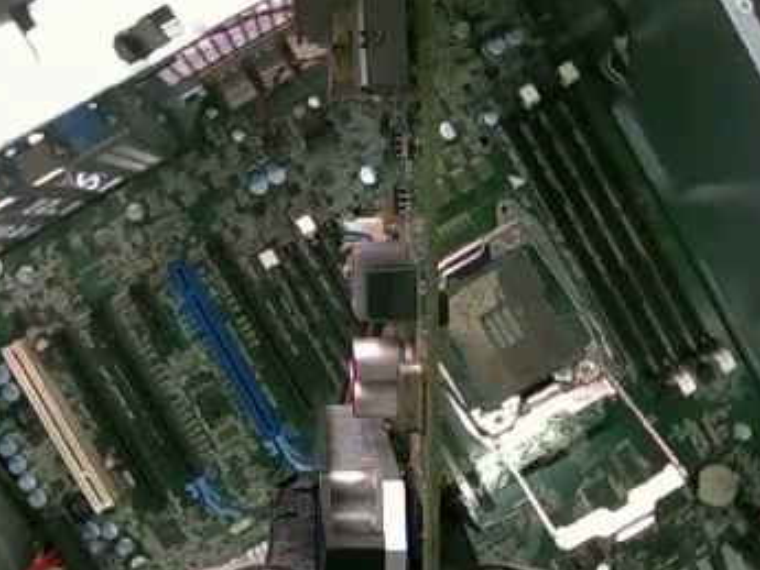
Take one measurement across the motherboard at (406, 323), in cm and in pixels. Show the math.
Physical size ≈ 32.3 cm
Edges: (8, 471), (671, 226)
Size in pixels = √((671 - 8)² + (471 - 226)²) = 707 px
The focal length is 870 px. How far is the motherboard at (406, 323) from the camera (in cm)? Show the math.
Distance from the camera = focal length · physical size / size in pixels = 870 · 32.3 / 707 = 39.7 cm
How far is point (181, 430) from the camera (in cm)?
40.0
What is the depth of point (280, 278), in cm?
39.3
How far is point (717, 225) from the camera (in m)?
0.35
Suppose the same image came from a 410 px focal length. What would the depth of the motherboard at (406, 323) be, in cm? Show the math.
Distance from the camera = focal length · physical size / size in pixels = 410 · 32.3 / 707 = 18.7 cm
